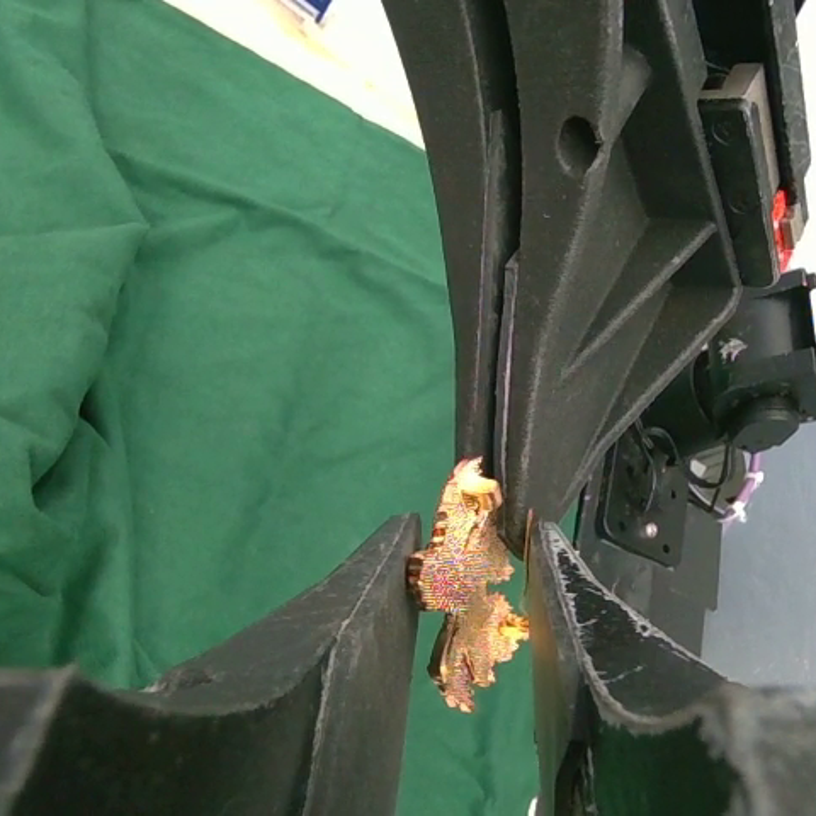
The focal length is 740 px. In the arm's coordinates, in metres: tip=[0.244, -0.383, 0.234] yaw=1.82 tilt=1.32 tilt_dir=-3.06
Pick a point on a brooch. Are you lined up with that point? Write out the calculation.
Brooch: pixel (463, 578)
Where the gripper would land if lowered vertically: (474, 532)
Offset right in the image ≈ -0.007 m
Offset up in the image ≈ -0.012 m
Image right, in the arm's axes = (cos(yaw), sin(yaw)) = (cos(1.82), sin(1.82)) = (-0.247, 0.969)
Image up, in the arm's axes = (-sin(yaw), cos(yaw)) = (-0.969, -0.247)
Move = offset right * image right + offset up * image up = -0.007 * (-0.247, 0.969) + (-0.012) * (-0.969, -0.247) = (0.013, -0.004) m
Target = tip + move = (0.244, -0.383) + (0.013, -0.004) = (0.257, -0.387) m
Length of the move = sqrt(0.013^2 + (-0.004)^2) = 0.014 m
Lined up (within 0.02 m)? 0.014 < 0.02, so yes
